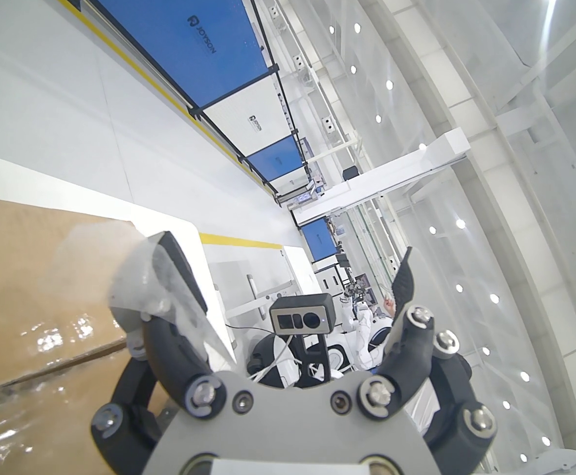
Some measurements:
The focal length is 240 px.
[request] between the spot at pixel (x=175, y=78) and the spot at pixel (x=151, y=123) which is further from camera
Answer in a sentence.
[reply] The spot at pixel (x=175, y=78), it's more distant.
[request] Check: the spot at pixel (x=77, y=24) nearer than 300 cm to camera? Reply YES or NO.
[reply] YES
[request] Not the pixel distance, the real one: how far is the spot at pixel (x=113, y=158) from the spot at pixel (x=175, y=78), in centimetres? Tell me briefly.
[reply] Roughly 151 cm in a straight line.
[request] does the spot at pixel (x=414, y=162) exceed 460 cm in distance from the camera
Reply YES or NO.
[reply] YES
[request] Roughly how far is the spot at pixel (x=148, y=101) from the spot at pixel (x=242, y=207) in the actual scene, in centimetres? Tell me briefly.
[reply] 171 cm or so.
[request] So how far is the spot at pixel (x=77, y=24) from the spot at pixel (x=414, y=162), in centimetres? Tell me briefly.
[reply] Somewhere around 794 cm.
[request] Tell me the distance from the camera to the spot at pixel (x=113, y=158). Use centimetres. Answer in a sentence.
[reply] The spot at pixel (x=113, y=158) sits about 132 cm away.
